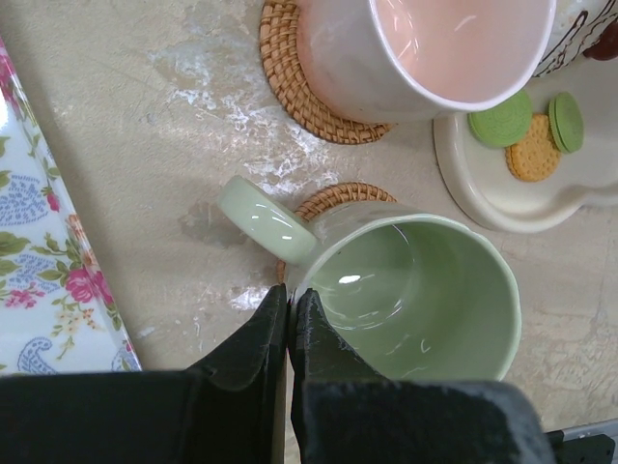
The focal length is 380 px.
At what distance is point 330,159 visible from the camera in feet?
0.758

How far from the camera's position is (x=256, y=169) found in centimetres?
21.6

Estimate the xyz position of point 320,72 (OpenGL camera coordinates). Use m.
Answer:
(0.002, 0.077, -0.177)

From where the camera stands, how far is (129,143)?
0.190 m

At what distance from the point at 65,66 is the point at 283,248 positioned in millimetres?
142

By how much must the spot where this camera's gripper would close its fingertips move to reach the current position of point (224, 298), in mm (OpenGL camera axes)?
(-45, -13, -75)

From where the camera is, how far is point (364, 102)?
16.8cm

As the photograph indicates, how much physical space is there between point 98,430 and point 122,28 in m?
0.204

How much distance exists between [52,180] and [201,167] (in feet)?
0.225

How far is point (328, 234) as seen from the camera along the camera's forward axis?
0.137 metres

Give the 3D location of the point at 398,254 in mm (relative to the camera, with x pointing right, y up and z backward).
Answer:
(43, -10, -196)

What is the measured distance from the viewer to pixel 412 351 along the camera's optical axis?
181 millimetres

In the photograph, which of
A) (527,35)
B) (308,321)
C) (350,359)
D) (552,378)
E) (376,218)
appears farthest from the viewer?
(552,378)

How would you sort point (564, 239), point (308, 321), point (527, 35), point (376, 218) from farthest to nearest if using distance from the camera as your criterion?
point (564, 239) → point (527, 35) → point (376, 218) → point (308, 321)

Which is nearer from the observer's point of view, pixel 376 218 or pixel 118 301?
pixel 376 218

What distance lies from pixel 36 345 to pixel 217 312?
9.1cm

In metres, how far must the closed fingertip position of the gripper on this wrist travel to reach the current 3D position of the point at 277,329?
0.048

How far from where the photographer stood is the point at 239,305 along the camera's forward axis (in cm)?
22.7

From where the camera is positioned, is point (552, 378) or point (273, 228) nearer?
point (273, 228)

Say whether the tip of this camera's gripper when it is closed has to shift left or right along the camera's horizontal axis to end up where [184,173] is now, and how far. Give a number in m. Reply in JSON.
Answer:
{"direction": "left", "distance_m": 0.062}

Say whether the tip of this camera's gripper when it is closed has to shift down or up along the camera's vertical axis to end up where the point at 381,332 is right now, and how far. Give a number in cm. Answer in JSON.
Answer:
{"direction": "down", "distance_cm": 2.6}

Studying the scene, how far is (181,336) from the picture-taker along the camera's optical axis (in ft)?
0.713

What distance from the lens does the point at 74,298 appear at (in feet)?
0.626

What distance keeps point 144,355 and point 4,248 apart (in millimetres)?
87

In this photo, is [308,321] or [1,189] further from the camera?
[1,189]

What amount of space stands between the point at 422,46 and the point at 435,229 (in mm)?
125

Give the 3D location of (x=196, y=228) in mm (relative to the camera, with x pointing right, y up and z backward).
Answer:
(-66, 4, -210)
